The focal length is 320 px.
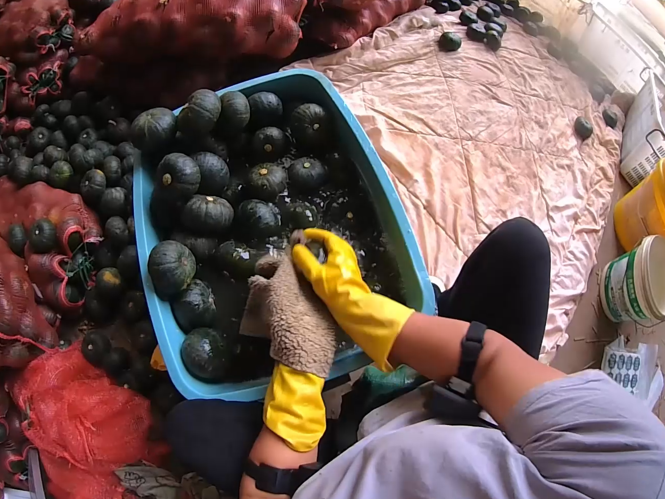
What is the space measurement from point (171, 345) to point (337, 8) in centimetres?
111.4

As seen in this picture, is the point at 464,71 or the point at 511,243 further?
the point at 464,71

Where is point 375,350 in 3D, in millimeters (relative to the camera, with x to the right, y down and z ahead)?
(57, 130, 390)

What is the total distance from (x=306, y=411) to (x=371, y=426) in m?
0.096

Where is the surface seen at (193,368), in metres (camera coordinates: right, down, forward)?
(-0.222, 0.198, 0.452)

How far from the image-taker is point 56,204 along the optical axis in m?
0.633

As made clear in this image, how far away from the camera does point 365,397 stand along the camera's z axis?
19.72 inches

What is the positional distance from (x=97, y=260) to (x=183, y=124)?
0.529m

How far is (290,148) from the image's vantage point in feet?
2.123

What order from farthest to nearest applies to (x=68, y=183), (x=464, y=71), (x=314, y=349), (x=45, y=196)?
1. (x=464, y=71)
2. (x=68, y=183)
3. (x=45, y=196)
4. (x=314, y=349)

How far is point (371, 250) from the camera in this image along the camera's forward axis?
0.560 meters

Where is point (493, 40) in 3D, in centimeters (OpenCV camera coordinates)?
(73.0, -87.7, 100.2)

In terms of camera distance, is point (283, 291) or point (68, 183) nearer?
point (283, 291)

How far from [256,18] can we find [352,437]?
40.70 inches

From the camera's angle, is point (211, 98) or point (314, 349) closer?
point (314, 349)

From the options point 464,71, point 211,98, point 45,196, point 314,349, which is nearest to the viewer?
point 314,349

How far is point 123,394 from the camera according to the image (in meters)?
0.584

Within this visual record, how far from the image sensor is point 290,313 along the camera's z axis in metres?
0.402

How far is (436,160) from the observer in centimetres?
88.0

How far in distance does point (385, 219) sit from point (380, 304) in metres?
0.225

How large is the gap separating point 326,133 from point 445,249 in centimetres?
44.5

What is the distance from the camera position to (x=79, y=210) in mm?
682

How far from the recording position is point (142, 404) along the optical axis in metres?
0.603
